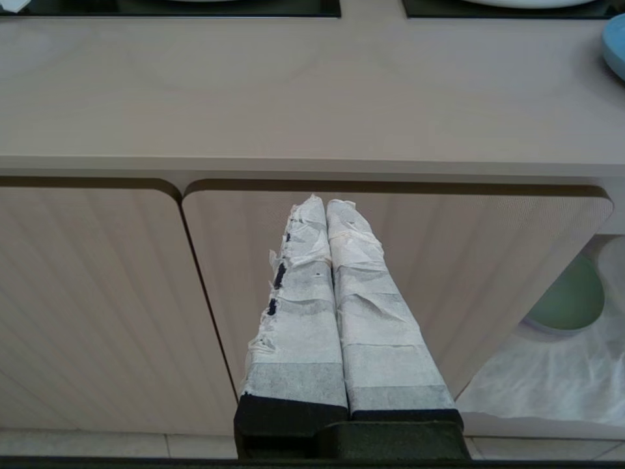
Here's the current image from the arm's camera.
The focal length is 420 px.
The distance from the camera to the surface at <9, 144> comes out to 36 centimetres.
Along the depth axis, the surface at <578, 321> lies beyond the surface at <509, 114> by 33 centimetres.
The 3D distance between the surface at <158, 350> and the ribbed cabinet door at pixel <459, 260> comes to 45 centimetres.
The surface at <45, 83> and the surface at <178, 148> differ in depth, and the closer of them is the surface at <178, 148>.
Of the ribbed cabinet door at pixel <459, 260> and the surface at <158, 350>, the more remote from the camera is the surface at <158, 350>.
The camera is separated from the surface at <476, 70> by 45 centimetres.
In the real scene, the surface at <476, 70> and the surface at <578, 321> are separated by 51 centimetres, point to point.
